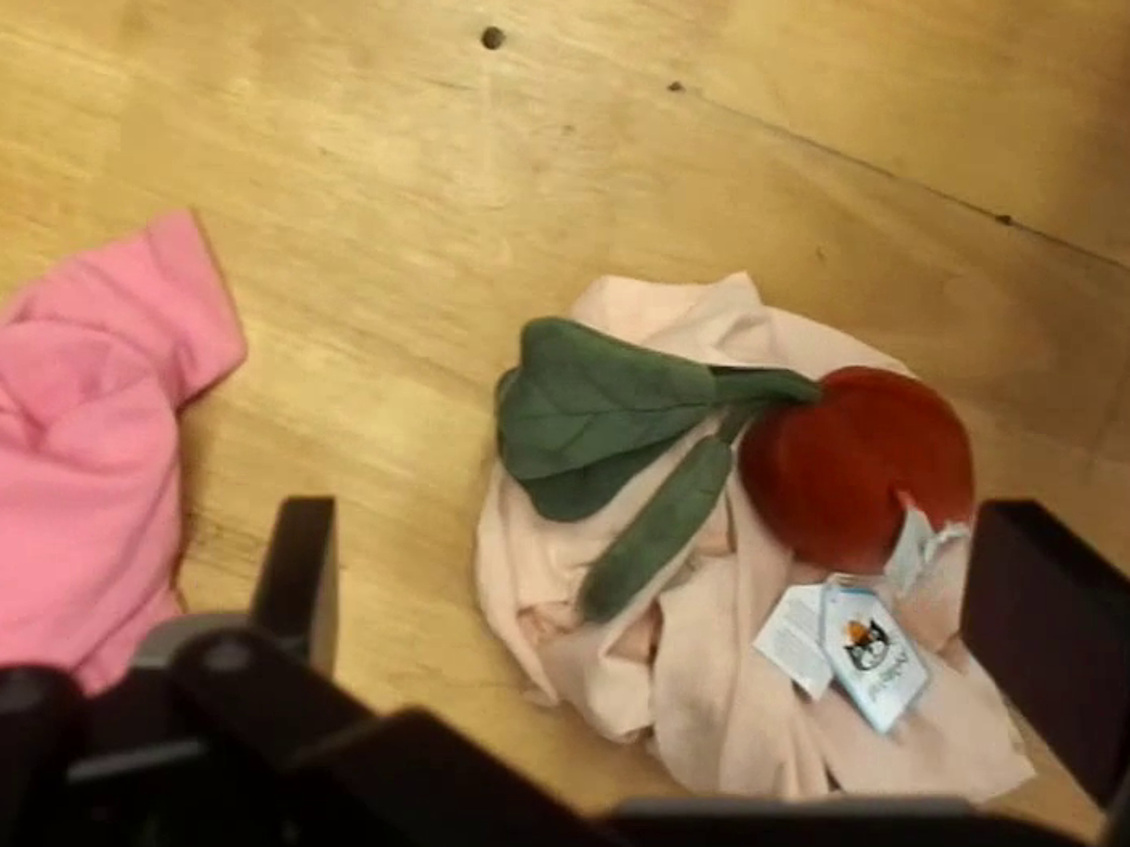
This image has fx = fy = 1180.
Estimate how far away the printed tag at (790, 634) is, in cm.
38.9
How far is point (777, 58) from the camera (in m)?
0.483
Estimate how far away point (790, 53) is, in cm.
48.3
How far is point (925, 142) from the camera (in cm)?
48.0
